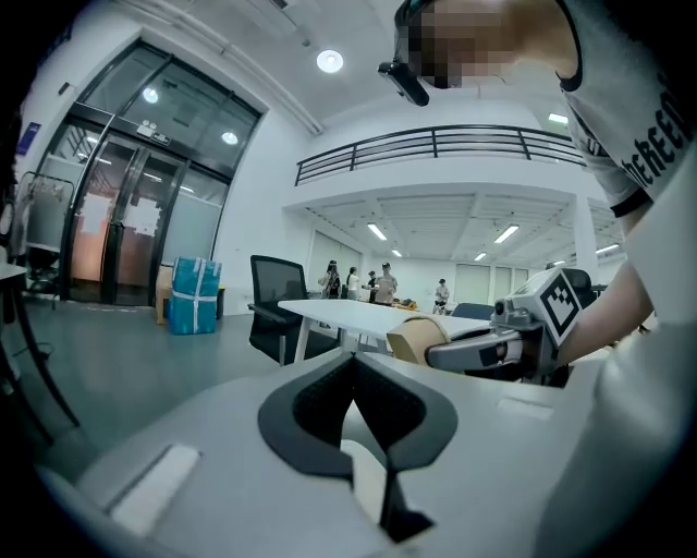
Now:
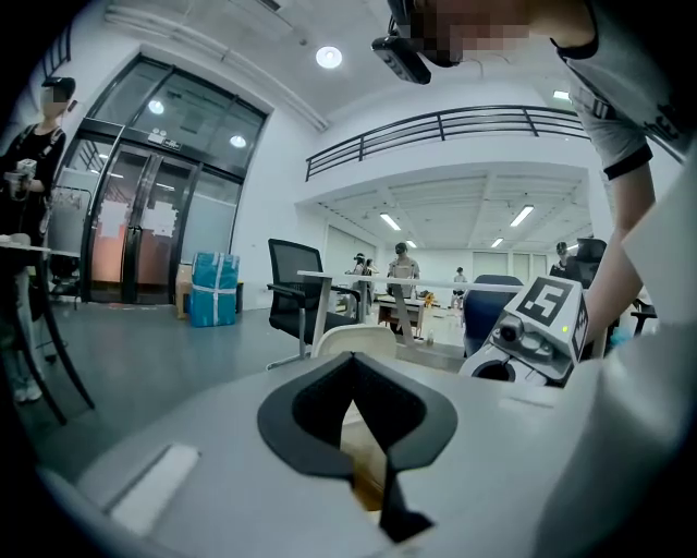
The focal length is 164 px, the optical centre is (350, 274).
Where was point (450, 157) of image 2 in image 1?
[441, 174]
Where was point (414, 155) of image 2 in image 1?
[405, 169]
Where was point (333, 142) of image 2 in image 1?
[326, 148]
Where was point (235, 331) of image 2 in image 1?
[215, 341]
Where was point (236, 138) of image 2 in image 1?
[228, 135]
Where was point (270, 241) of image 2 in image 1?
[253, 257]
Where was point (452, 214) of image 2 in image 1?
[438, 227]
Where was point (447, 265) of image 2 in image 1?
[430, 275]
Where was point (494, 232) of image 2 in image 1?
[478, 247]
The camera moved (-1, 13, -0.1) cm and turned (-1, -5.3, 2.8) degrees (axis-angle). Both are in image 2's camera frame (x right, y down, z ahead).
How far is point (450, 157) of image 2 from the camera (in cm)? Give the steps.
Match in image 1: (441, 174)
Lens distortion: too large to triangulate
Depth ≈ 175.8 cm
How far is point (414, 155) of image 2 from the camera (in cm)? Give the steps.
Match in image 1: (405, 169)
Lens distortion: too large to triangulate
Depth ≈ 202.5 cm
